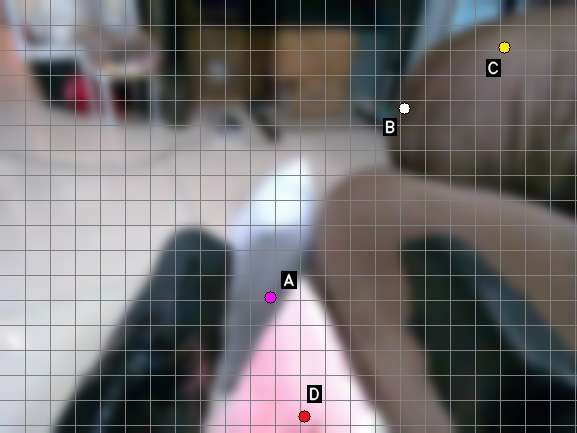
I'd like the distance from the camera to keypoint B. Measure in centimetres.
69.5 cm
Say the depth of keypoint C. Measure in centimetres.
63.7 cm
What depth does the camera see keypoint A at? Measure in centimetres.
60.7 cm
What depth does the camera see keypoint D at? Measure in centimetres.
34.8 cm
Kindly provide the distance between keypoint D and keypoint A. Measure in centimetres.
26.9 cm
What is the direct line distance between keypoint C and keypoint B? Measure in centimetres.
19.1 cm
